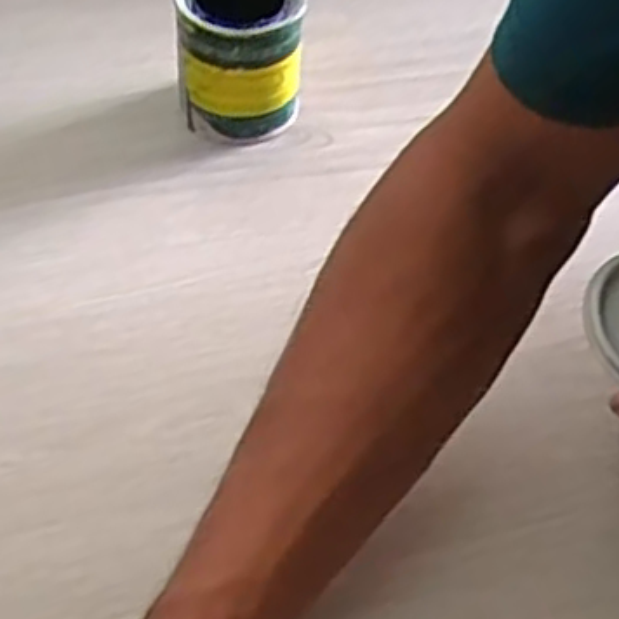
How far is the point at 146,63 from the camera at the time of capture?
0.624 m

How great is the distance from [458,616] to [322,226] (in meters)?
0.224

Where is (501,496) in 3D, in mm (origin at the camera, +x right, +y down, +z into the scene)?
(86, 84, 447)

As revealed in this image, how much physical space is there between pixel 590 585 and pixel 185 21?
0.346 m

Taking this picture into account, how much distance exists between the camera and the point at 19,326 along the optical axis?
1.591 feet

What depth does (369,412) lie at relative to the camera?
0.354 meters

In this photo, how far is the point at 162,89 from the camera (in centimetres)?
60.4

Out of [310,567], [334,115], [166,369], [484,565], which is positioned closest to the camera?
[310,567]

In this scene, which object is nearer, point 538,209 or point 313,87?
point 538,209

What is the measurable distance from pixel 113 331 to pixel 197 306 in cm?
4.5

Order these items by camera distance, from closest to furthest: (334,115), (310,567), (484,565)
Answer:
(310,567) → (484,565) → (334,115)

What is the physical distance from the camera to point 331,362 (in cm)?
35.8

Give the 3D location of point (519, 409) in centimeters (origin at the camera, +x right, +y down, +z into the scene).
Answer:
(10.1, 4.9, 48.4)

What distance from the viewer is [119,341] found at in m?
0.485

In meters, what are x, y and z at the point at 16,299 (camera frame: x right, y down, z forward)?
(-0.149, -0.005, 0.494)

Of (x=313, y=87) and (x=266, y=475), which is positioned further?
(x=313, y=87)

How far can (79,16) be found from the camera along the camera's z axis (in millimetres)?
658

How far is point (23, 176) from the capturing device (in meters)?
0.553

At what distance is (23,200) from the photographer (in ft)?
1.775

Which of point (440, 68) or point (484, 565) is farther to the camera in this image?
point (440, 68)

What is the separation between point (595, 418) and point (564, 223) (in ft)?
0.439

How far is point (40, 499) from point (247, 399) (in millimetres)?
106

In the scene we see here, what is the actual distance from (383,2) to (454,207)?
368 mm
